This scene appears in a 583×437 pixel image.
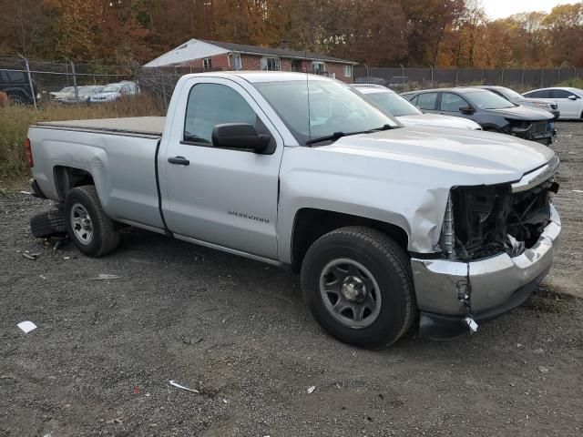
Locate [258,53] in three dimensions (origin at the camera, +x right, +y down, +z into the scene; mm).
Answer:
(-2887, -14358, 43688)

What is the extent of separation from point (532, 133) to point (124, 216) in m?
9.32

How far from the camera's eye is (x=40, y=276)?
5.12 meters

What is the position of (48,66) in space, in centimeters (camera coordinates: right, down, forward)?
(-957, -601, 1983)

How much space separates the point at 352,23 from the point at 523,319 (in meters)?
35.8

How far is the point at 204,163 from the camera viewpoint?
412cm

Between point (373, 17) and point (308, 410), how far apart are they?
209 ft

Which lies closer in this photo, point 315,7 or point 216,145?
point 216,145

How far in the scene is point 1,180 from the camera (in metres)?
9.22

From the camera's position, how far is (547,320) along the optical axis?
380cm

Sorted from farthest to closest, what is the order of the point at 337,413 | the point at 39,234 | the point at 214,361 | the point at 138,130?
1. the point at 39,234
2. the point at 138,130
3. the point at 214,361
4. the point at 337,413

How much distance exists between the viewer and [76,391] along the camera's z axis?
315 cm

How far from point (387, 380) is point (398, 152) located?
148 cm

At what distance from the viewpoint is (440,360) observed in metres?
3.38

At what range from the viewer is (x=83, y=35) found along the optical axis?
154ft

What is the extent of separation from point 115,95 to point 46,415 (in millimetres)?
16494

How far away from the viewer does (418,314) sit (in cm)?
335

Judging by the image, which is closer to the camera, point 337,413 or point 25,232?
point 337,413

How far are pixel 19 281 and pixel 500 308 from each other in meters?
4.40

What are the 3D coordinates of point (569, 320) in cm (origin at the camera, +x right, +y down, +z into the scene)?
(209, 77, 378)

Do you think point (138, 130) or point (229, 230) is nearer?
point (229, 230)

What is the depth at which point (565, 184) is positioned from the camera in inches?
328

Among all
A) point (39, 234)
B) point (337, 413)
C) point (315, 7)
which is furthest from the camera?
point (315, 7)
